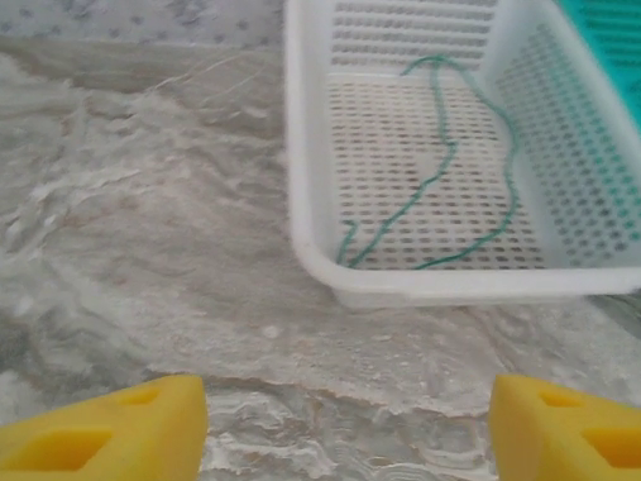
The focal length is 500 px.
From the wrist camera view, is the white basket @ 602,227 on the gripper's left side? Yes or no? No.
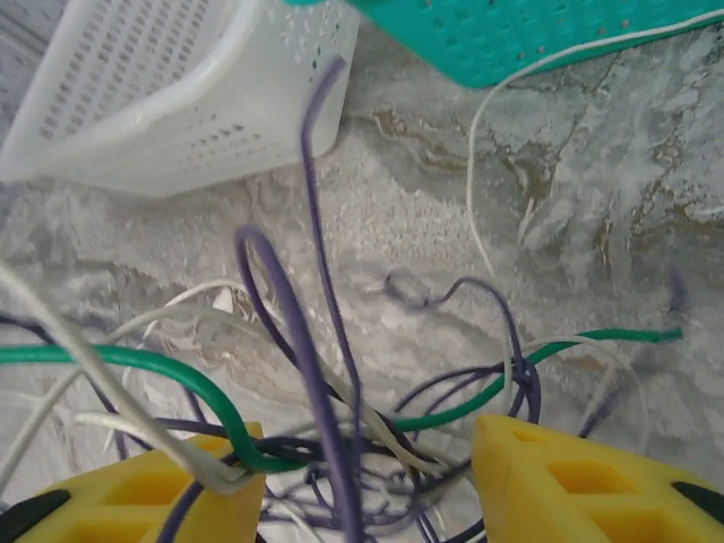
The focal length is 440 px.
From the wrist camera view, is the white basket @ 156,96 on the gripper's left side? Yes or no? Yes.
